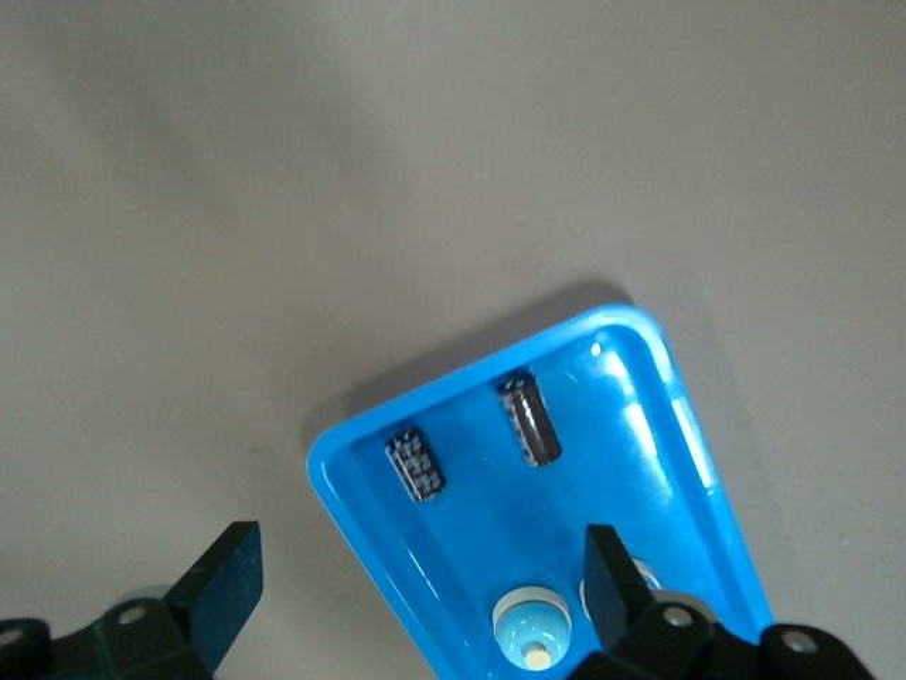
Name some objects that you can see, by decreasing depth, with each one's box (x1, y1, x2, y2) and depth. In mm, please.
- blue plastic tray: [307, 306, 772, 680]; 415 mm
- black battery: [385, 428, 446, 503]; 383 mm
- black battery: [497, 373, 562, 466]; 370 mm

